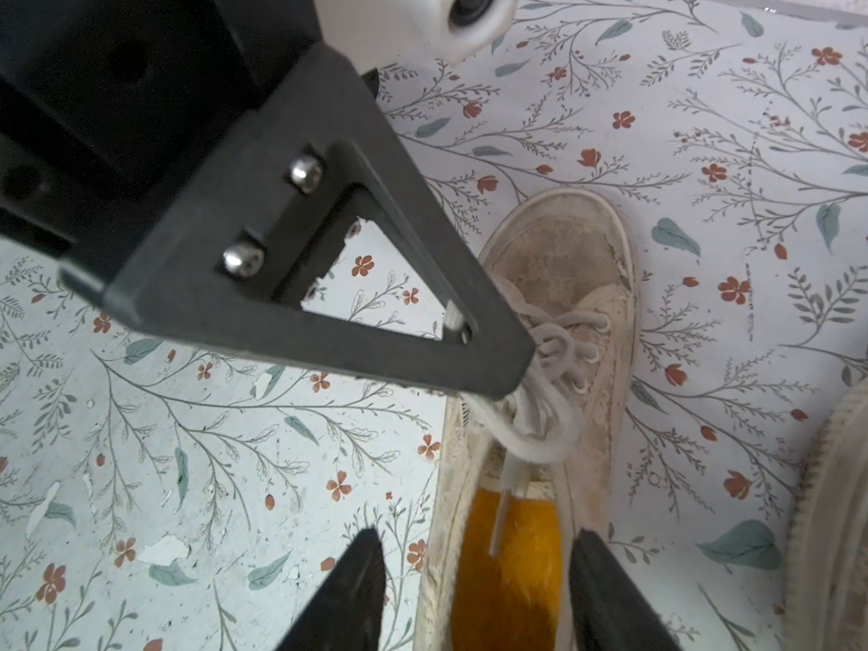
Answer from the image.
<question>Gripper-to-shoe @ [568, 258] alignment offset, please. I need it in inches. Positive means right and down.</question>
<answer>+2, -1</answer>
<question>How far ahead of the fingertips is the shoe @ [568, 258], measured along the gripper's pointing direction? I need it in inches.</question>
<answer>5</answer>
